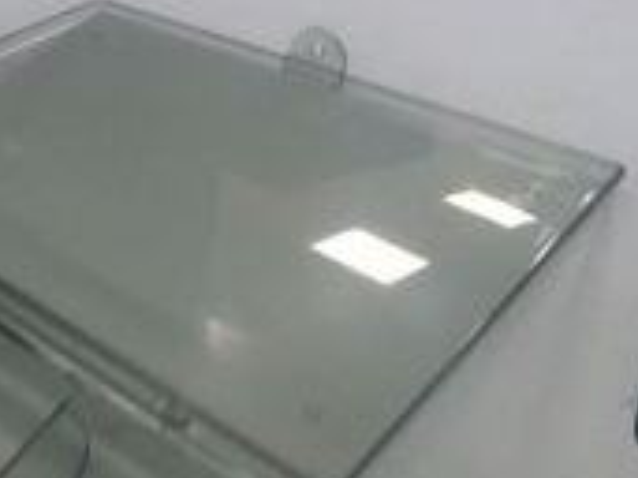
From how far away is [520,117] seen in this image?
232mm

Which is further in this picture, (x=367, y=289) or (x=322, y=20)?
(x=322, y=20)

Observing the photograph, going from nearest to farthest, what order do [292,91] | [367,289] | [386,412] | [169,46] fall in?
[386,412], [367,289], [292,91], [169,46]

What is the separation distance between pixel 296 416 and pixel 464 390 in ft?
0.12

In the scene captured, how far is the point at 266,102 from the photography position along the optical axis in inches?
9.76

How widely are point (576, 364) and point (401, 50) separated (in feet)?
0.38

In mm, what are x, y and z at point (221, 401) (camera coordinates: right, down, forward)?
(-23, 38, 185)

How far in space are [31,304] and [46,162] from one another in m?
0.06

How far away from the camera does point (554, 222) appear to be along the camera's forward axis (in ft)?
0.68

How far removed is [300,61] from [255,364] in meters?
0.11

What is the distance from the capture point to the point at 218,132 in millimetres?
242

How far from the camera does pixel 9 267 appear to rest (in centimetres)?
21.7

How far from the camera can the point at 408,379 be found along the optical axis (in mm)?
185

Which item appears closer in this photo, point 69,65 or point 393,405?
point 393,405

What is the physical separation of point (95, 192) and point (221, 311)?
0.199 feet

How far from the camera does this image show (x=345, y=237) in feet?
0.70

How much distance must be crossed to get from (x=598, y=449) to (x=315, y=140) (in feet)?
0.37

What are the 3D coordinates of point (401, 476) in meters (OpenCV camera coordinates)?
(0.017, 0.049, 0.170)

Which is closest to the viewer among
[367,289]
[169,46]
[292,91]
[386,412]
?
[386,412]

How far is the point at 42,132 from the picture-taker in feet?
0.83

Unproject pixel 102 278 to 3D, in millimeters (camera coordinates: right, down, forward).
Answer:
(-58, 10, 211)

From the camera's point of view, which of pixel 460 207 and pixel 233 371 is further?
pixel 460 207

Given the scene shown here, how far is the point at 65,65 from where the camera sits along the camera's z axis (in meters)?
0.27
